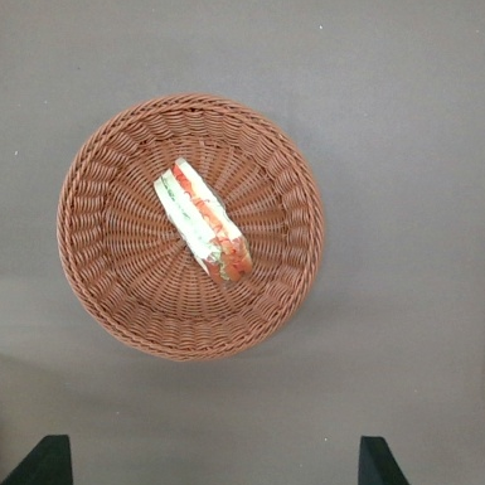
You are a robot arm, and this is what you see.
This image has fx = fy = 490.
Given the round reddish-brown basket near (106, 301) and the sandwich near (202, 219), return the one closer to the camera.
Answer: sandwich
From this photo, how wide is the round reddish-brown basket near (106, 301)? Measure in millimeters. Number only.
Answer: 292
